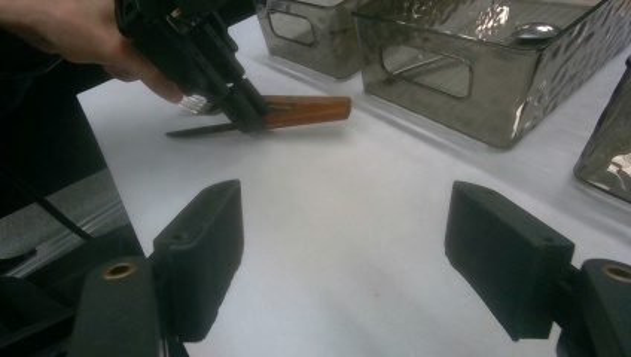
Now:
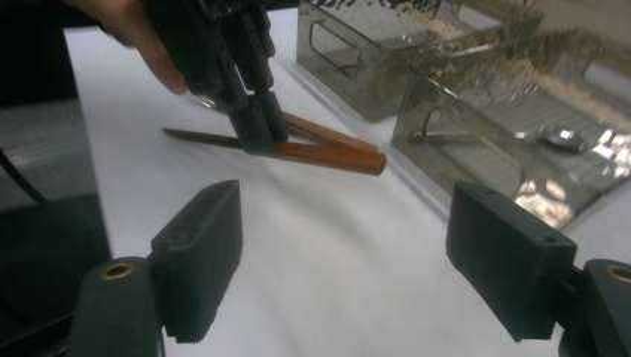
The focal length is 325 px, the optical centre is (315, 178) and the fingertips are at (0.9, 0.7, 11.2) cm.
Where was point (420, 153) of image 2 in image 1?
[392, 91]
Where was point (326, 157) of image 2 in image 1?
[303, 116]
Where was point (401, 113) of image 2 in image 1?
[362, 60]
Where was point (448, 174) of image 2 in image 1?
[422, 99]
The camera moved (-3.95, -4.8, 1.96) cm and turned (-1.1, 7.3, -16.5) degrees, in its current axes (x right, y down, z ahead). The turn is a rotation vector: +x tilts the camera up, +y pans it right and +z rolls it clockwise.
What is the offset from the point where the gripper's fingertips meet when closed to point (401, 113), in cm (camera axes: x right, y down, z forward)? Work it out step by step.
Match in image 1: (362, 60)
Lens distortion: small
With the camera's turn undone = (362, 60) rotated by (1.1, -7.3, 16.5) degrees = (353, 67)
Parallax in x = 353 - 401 = -48 px
Pixels from centre = 353 - 315 = 38 px
Depth = (focal length · move right - pixels from centre · move ahead) / parallax = (325 · (-3.95) - 38 · 1.96) / (-48) = (-1283.75 - 74.48) / (-48) = -1358.23 / (-48) = 28.3 cm
Right of the camera = (x - centre x) · depth / focal length = (401 - 315) · 28.3 / 325 = 7.5 cm
Down from the camera = (y - centre y) · depth / focal length = (113 - 178) · 28.3 / 325 = -5.7 cm
From the fingertips = (right, down, depth) - fingertips = (7.5, -5.7, 28.3) - (0.9, 0.7, 11.2) = (6.6, -6.4, 17.1) cm
Between the fingers? no
